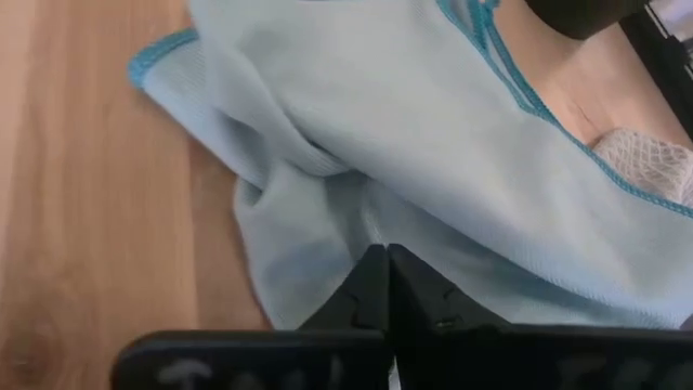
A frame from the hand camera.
<question>Tell me the distance from the camera to the spot at (383,185).</question>
<answer>about 5.1 inches</answer>
<question>What's the camera's distance to the spot at (20,365)?</question>
<answer>about 3.1 inches</answer>
<question>Distance of the spot at (30,109) from camera < 2.8 inches? True or false?</question>
<answer>false</answer>
<question>Is the spot at (324,238) at less than 3 inches from the camera? True or false?</question>
<answer>false</answer>
<question>In this image, is the spot at (188,64) over 2.9 inches away from the camera? True or false?</question>
<answer>true</answer>
